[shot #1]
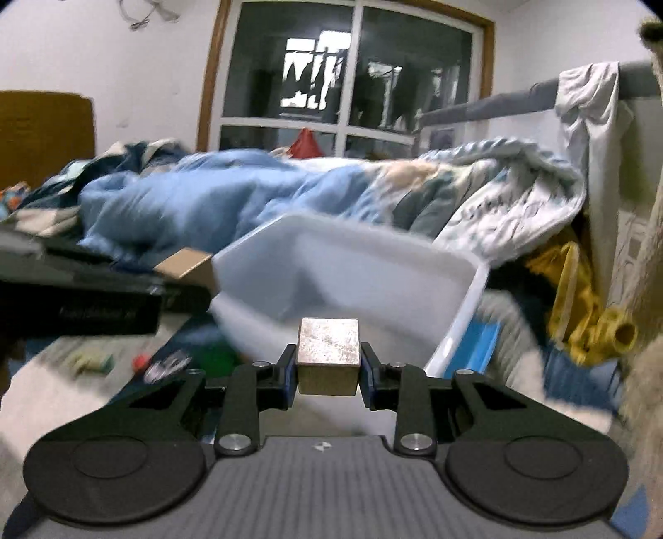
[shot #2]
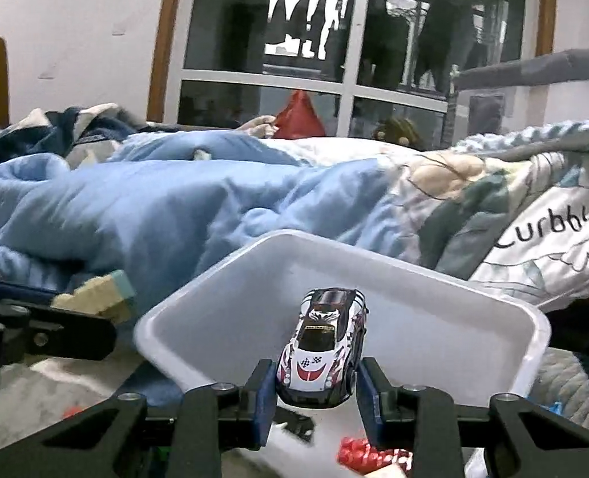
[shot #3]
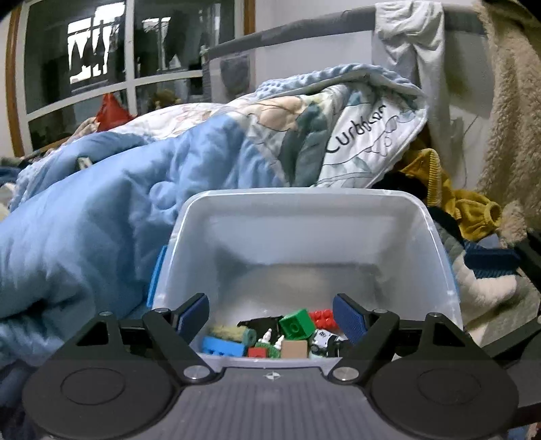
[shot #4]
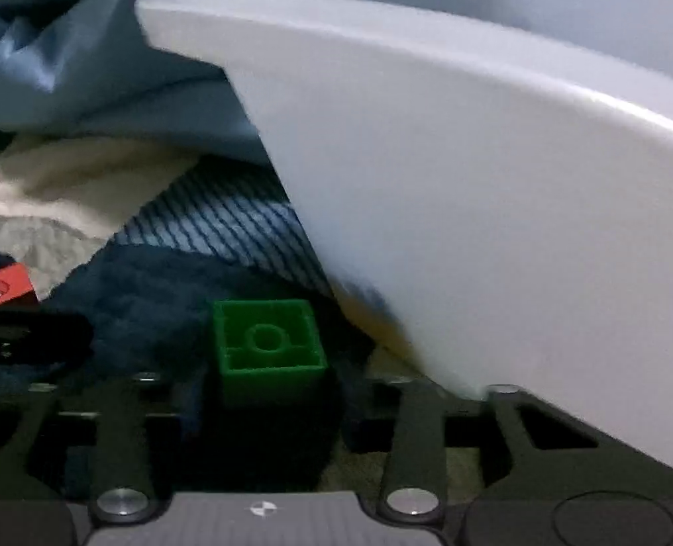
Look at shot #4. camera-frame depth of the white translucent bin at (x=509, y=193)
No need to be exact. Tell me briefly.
7 cm from the camera.
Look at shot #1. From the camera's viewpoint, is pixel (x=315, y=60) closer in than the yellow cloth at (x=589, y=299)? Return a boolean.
False
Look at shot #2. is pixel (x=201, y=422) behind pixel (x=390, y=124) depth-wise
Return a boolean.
False
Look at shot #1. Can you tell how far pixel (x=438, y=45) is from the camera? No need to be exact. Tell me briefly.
193 cm, roughly.
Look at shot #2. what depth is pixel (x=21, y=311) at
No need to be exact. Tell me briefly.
Roughly 11 cm from the viewpoint.
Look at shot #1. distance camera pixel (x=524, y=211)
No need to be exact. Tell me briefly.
38 cm.
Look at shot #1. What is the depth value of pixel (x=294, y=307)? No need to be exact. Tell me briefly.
I'd say 45 cm.
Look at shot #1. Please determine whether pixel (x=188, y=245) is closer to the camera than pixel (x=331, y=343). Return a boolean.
False
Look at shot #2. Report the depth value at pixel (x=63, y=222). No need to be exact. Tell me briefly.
Its depth is about 43 cm.
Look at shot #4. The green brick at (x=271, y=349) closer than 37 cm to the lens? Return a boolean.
True
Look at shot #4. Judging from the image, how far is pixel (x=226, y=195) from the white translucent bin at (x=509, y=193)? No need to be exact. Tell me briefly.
Somewhere around 19 cm.
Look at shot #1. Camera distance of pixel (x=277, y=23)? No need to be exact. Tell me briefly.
Roughly 187 cm.
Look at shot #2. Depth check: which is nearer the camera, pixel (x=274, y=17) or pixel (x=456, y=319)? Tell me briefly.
That's pixel (x=456, y=319).
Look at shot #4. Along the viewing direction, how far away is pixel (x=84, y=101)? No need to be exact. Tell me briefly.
Around 21 cm.
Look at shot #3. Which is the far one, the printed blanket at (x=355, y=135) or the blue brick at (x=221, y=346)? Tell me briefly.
The printed blanket is farther.
